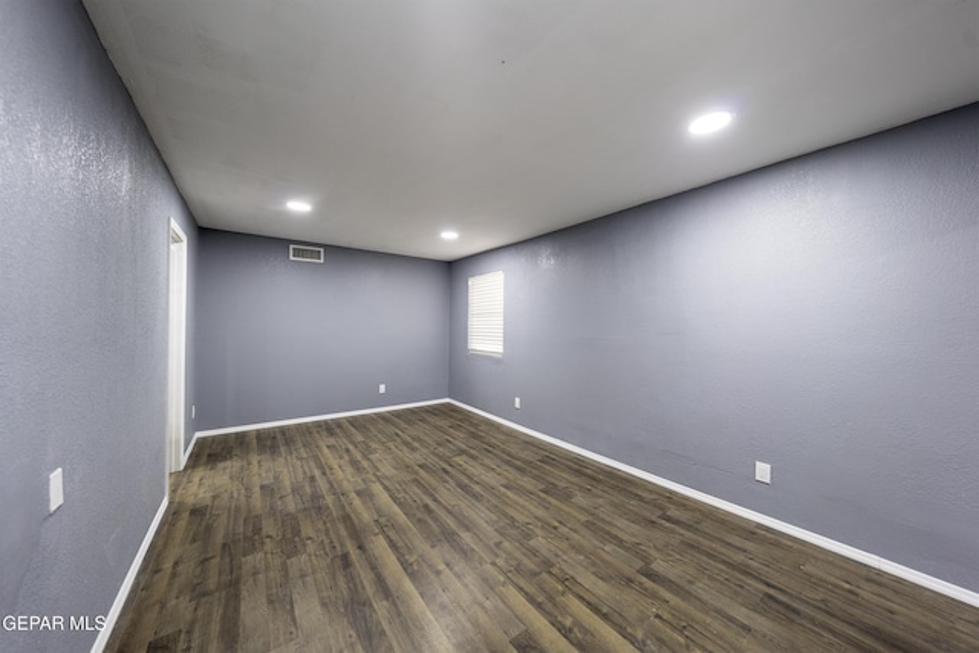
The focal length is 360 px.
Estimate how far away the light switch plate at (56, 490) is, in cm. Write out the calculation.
Endpoints: (56, 468), (56, 510)
Actual size ≈ 12.9 cm
Apparent size = 510 − 468 = 42 px
Distance = focal length × actual size / apparent size = 360 × 12.9 / 42 = 110.6 cm
